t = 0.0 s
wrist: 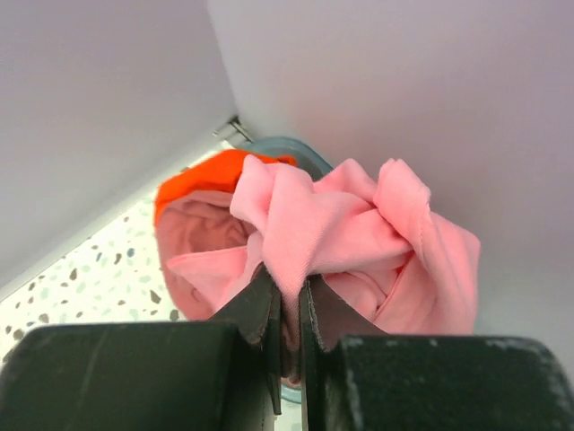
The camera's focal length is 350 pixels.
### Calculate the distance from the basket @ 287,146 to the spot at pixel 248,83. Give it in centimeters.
12.3

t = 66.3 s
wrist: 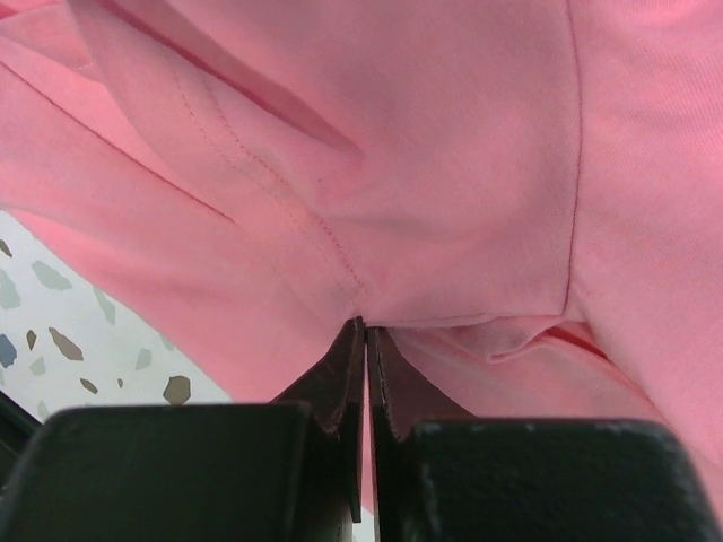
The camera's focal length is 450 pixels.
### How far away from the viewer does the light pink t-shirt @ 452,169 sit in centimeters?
12.0

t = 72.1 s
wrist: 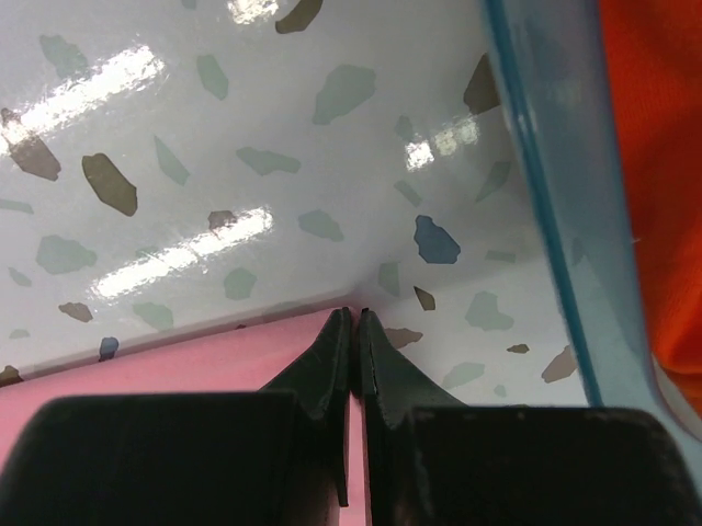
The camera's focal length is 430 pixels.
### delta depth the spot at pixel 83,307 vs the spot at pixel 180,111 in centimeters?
3.4

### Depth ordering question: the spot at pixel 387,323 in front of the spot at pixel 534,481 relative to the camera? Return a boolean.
false

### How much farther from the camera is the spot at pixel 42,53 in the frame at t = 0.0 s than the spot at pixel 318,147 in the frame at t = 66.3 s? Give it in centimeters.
28.1

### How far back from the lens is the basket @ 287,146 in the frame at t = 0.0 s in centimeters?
56.0

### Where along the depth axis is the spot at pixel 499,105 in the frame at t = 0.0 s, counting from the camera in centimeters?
26.0

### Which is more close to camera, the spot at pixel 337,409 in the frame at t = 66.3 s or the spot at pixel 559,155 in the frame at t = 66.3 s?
spot at pixel 337,409 in the frame at t = 66.3 s

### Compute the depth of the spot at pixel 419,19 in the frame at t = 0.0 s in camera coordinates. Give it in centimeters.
26.5

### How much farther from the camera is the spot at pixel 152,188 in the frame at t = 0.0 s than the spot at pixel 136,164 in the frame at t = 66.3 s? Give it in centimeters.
47.9

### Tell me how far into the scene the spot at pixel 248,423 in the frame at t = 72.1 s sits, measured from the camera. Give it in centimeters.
3.2

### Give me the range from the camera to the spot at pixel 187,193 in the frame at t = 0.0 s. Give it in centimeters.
47.4

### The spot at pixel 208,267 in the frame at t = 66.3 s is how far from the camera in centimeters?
15.9

